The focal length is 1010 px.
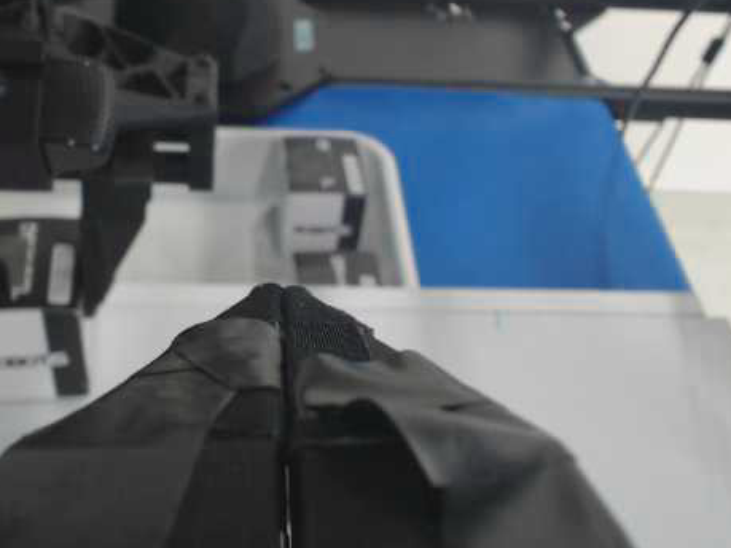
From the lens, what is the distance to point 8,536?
74 millimetres

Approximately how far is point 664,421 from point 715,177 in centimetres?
152.8

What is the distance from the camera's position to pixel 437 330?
0.502m

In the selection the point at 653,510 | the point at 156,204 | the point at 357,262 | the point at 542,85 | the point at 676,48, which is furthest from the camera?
the point at 676,48

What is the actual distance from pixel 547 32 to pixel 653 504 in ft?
1.751

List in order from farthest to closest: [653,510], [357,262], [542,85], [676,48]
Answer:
1. [676,48]
2. [542,85]
3. [357,262]
4. [653,510]

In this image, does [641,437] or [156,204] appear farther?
[156,204]

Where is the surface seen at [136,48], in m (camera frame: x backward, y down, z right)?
(-0.422, -0.095, -0.097)

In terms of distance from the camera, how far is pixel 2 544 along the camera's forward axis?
0.241 ft

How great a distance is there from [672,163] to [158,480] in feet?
6.180

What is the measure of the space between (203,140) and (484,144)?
1.153 feet

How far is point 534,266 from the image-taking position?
0.644 m

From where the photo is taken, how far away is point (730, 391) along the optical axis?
1.627 ft

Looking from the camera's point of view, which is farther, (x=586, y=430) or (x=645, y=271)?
(x=645, y=271)

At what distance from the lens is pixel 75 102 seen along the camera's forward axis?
12.89 inches

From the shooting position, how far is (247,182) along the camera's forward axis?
66.6 centimetres

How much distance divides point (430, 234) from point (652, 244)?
14.9 cm

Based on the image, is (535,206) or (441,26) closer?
(535,206)

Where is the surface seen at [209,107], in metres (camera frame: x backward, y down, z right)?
(-0.415, -0.069, -0.064)

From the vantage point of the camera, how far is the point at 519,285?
62.9 cm

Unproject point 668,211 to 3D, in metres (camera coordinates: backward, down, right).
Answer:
(-1.925, -0.117, 0.562)

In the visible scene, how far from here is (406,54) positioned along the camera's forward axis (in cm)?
82.2
